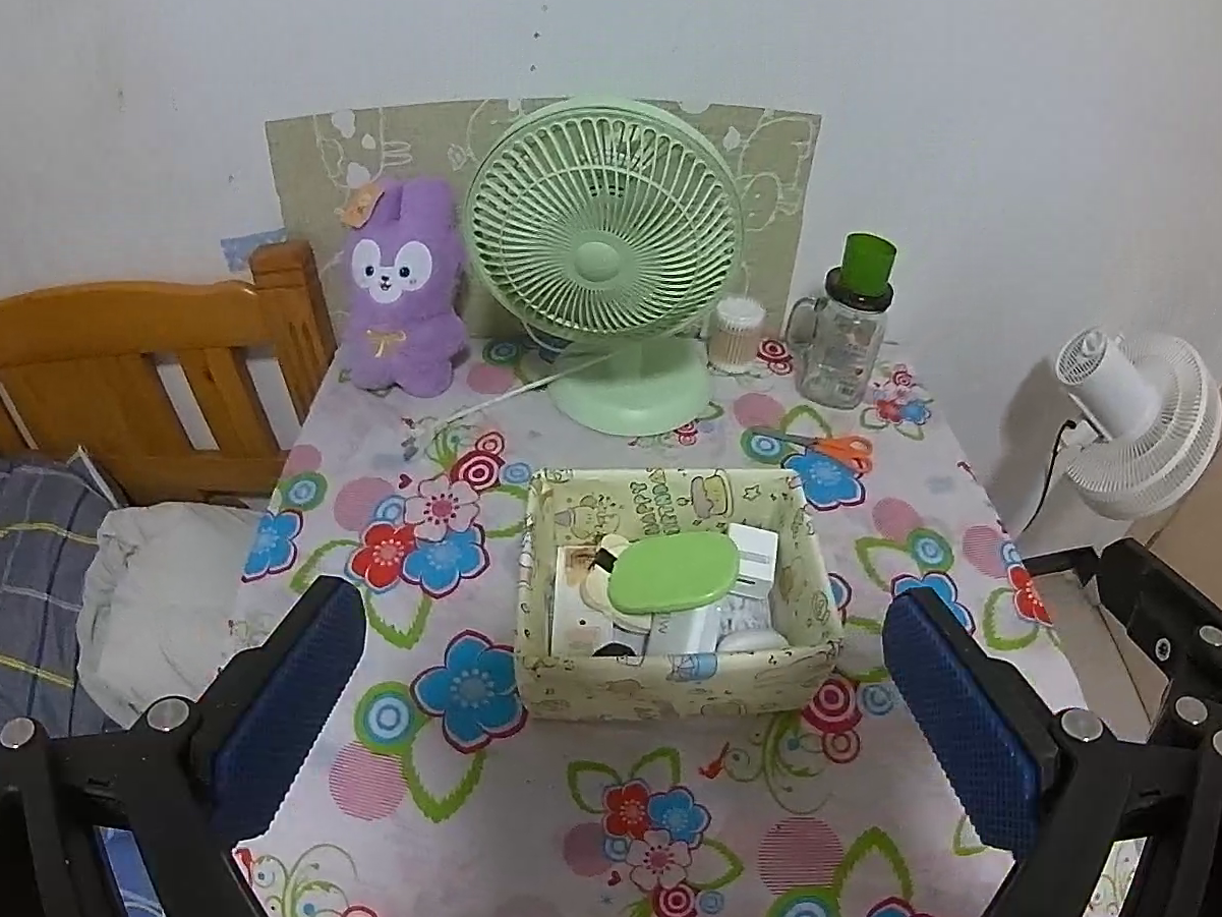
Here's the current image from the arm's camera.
Input: Suppose something hits the white fan located at (1147, 396) on the side next to the green lid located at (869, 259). Does the white fan located at (1147, 396) move right or left in the image? Answer in JSON.
Output: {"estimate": "right"}
Input: Pulled directly away from the camera, would the white fan located at (1147, 396) lead the way ahead of the green fan located at (603, 213)? Answer in JSON.
Output: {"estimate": "yes"}
Input: Starting above the green fan located at (603, 213), does the gripper need to move right in the image to reach the green lid? Answer in JSON.
Output: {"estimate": "yes"}
Input: Taking x to grow rightward, would the offset dx = x_object - x_centre for the white pillow located at (163, 575) be negative or positive? Answer in JSON.
Output: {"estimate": "negative"}
Input: When swapping the green fan located at (603, 213) and the white fan located at (1147, 396), which object travels toward the left of the frame: the white fan located at (1147, 396) or the green fan located at (603, 213)? Answer in JSON.
Output: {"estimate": "the white fan"}
